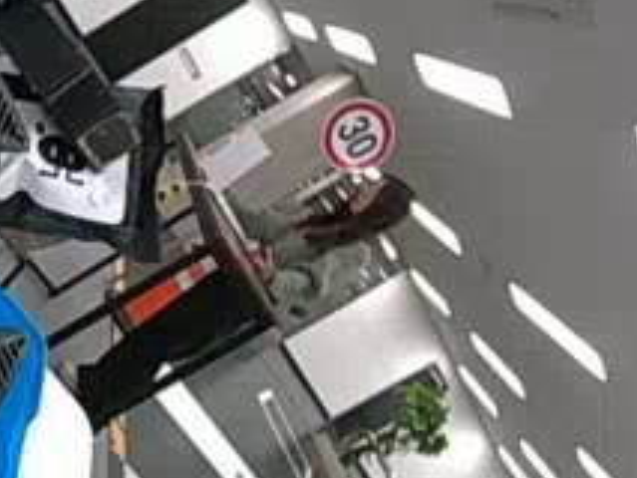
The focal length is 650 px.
Work out which of pixel 459,82 and pixel 566,470 is closer to the camera.
pixel 459,82
How far into the scene is pixel 551,97, counting from the camera (m)?
3.70
depth of pixel 482,267
Use m.
6.37
Which is more close to camera, pixel 626,404 or pixel 273,25?
pixel 626,404
